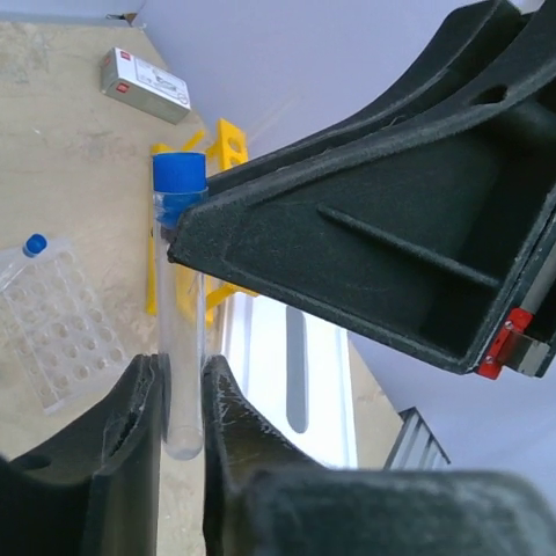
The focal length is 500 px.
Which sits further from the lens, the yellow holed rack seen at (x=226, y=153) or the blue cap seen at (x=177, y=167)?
The yellow holed rack

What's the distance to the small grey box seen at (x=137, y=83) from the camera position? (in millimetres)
610 millimetres

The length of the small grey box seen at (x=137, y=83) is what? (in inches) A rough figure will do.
5 inches

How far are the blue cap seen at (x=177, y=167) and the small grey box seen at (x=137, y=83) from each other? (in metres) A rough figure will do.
0.55 metres

